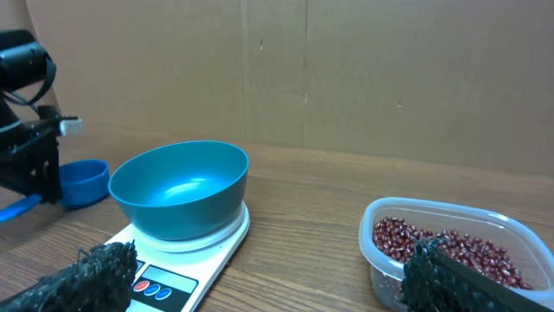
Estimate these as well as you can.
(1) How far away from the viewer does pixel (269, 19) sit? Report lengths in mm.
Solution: Estimated at 582 millimetres.
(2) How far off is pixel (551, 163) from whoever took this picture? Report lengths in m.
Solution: Roughly 0.504 metres.
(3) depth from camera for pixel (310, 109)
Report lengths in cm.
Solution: About 62.3 centimetres.
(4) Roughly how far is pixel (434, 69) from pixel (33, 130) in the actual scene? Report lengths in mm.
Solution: About 649 millimetres.
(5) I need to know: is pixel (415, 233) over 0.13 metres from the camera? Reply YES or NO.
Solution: YES
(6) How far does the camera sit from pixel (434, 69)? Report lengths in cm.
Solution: That's 51.5 centimetres.
